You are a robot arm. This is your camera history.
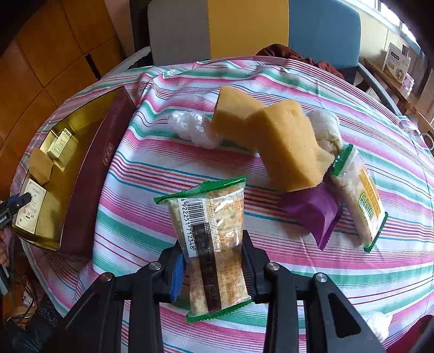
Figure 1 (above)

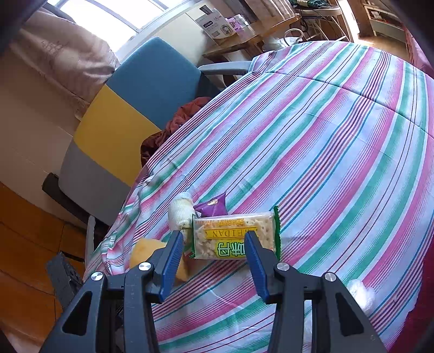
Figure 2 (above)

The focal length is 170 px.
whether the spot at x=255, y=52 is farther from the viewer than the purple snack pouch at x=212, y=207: yes
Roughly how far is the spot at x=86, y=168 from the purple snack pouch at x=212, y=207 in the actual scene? about 955 millimeters
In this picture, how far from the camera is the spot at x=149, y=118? about 764 millimeters
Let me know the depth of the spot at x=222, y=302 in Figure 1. about 103 millimeters
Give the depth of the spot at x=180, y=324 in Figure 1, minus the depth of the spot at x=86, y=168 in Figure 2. -664 millimeters
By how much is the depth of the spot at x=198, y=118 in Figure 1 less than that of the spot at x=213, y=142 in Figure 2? 162 millimeters
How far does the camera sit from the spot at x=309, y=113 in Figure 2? about 218 millimeters
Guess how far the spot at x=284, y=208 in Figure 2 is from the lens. about 188 millimeters
